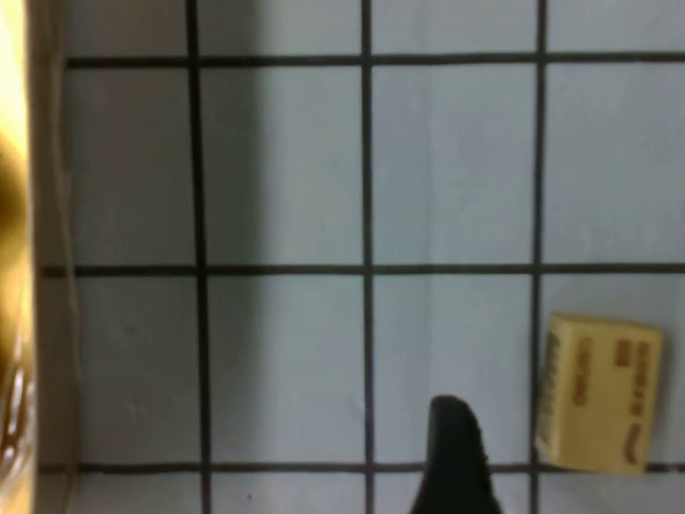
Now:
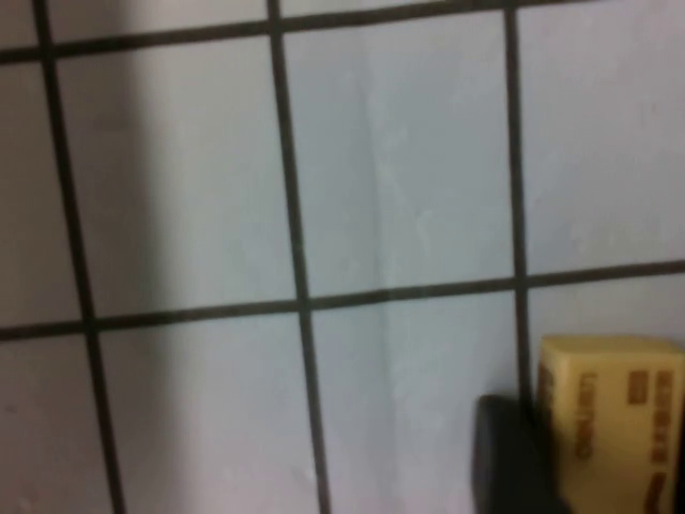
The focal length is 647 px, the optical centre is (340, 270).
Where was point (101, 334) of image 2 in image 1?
[209, 278]
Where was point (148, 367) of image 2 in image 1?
[242, 309]
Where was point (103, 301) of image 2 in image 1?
[213, 252]
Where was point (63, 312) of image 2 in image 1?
[182, 257]
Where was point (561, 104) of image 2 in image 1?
[575, 135]
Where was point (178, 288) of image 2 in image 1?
[272, 248]
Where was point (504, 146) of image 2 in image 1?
[531, 162]
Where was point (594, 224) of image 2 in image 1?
[594, 227]
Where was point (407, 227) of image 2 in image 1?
[452, 217]
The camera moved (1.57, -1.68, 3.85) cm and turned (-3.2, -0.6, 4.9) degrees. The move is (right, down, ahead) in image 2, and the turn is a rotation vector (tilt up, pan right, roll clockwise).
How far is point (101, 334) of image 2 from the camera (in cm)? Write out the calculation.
Same point in image 1: (209, 278)
Lens distortion: small
With the camera's turn undone = (209, 278) rotated by (3.2, 0.6, -4.9) degrees = (216, 253)
Disparity in x = 216 − 101 = 115 px
Pixels from centre = 216 − 340 = -124 px
Depth = (focal length × move right − pixels from centre × move ahead) / disparity = (647 × 1.57 − (-124) × 3.85) / 115 = (1015.79 − (-477.4)) / 115 = 1493.19 / 115 = 13.0 cm
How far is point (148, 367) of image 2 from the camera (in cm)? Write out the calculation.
Same point in image 1: (242, 309)
Lens distortion: small
With the camera's turn undone = (242, 309) rotated by (3.2, 0.6, -4.9) degrees = (251, 281)
Disparity in x = 251 − 148 = 103 px
Pixels from centre = 251 − 340 = -89 px
Depth = (focal length × move right − pixels from centre × move ahead) / disparity = (647 × 1.57 − (-89) × 3.85) / 103 = (1015.79 − (-342.65)) / 103 = 1358.44 / 103 = 13.2 cm
